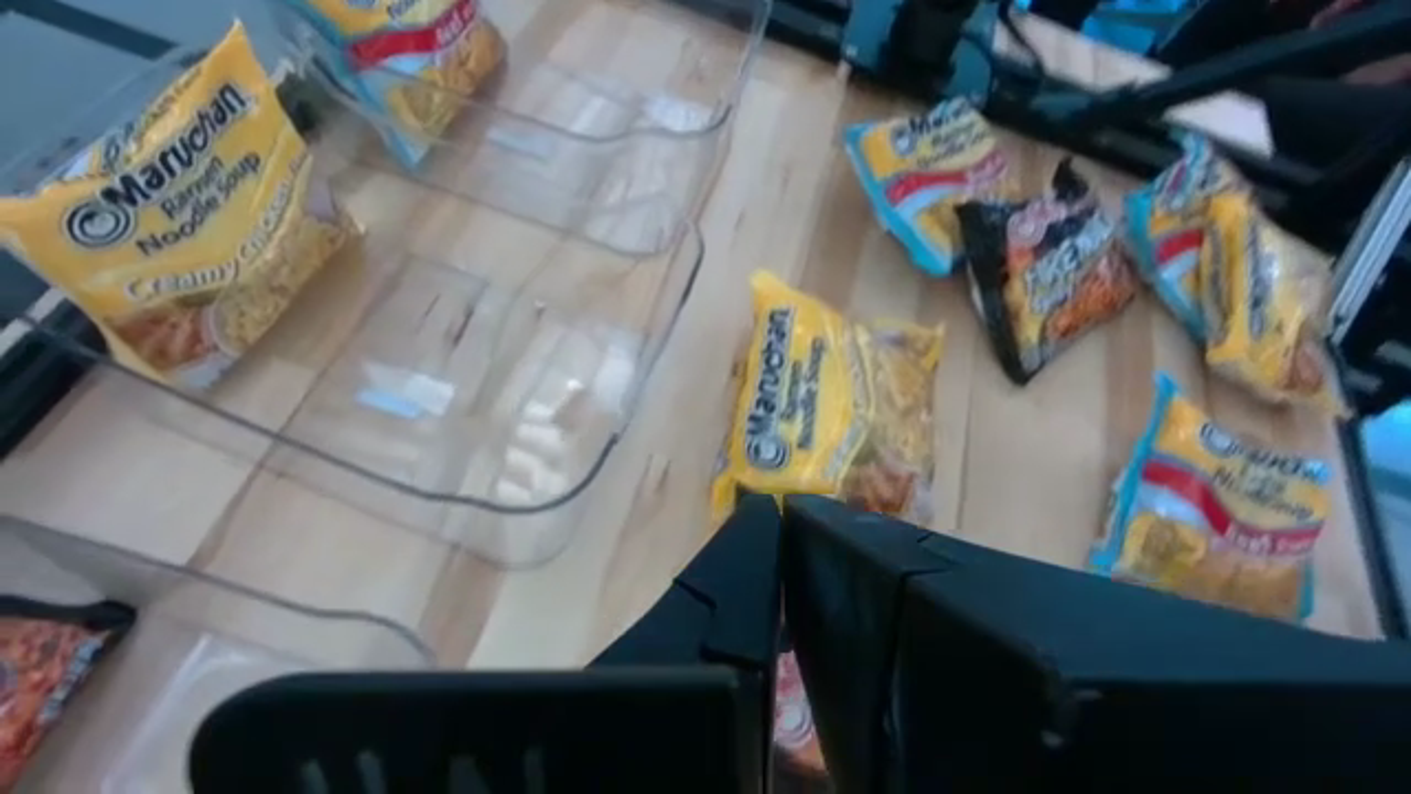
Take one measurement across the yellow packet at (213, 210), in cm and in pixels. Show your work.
Physical size ≈ 12.1 cm
Edge pixels: (82, 308), (303, 143)
Size in the image = √((303 - 82)² + (308 - 143)²) = 276 px
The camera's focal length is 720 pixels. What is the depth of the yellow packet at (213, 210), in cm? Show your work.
Distance = focal length · physical size / size in the image = 720 · 12.1 / 276 = 31.6 cm
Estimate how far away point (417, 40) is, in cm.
41.6
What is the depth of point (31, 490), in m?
0.31
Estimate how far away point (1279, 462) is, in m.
0.40
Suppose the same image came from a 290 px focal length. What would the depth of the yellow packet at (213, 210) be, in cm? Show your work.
Distance = focal length · physical size / size in the image = 290 · 12.1 / 276 = 12.7 cm
